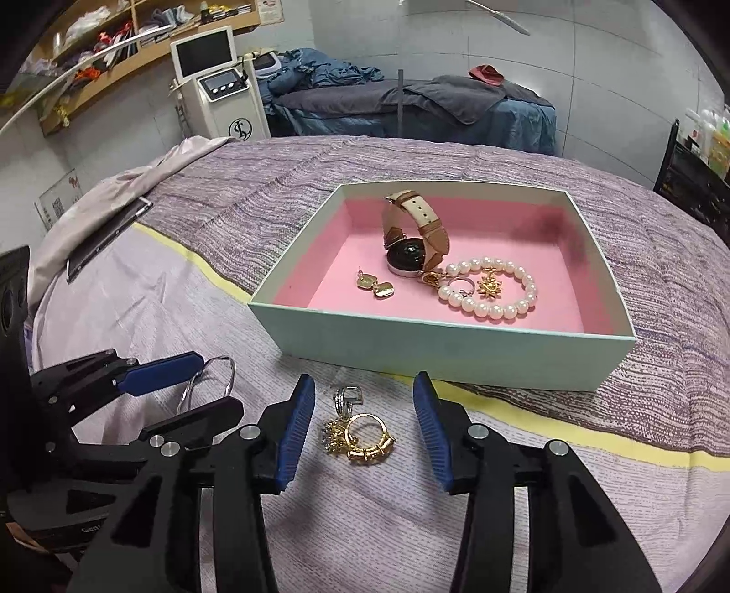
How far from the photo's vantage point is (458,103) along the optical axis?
62.1cm

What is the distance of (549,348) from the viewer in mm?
99

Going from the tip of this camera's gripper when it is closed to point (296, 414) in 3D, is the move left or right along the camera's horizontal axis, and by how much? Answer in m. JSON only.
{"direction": "left", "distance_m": 0.025}

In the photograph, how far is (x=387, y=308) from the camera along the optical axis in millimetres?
190

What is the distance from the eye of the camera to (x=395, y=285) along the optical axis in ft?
0.663

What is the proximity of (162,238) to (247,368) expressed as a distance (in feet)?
0.924

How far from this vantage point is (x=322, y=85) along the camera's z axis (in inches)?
52.48

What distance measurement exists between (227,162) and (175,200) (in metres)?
0.157

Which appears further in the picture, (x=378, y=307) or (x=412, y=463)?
(x=378, y=307)

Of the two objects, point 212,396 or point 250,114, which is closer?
point 212,396

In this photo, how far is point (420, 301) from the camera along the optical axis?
0.616ft

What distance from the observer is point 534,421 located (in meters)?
0.116

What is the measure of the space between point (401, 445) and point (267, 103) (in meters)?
2.043

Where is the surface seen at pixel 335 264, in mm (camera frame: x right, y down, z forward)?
(-24, -35, 230)

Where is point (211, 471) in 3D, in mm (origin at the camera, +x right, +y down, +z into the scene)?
(-45, 48, 63)

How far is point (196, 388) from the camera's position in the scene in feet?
0.518

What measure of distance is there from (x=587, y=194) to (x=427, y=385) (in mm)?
322

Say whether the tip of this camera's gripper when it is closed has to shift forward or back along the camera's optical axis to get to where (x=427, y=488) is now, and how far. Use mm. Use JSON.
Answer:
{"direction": "back", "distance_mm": 23}

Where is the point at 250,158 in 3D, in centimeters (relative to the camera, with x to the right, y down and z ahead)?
(-22.7, -29.4, 46.5)

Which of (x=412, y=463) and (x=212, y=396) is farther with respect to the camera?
(x=212, y=396)

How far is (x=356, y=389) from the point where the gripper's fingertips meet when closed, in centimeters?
2.5

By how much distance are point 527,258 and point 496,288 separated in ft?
0.171

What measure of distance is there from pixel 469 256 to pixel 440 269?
1.16 inches

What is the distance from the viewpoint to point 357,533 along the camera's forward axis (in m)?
0.096

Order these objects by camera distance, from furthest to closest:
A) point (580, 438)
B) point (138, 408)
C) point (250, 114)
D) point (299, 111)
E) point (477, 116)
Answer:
point (299, 111)
point (250, 114)
point (477, 116)
point (138, 408)
point (580, 438)

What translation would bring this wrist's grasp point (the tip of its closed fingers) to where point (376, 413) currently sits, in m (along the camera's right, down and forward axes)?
(0.005, 0.019, 0.010)

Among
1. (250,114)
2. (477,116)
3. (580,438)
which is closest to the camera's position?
(580,438)
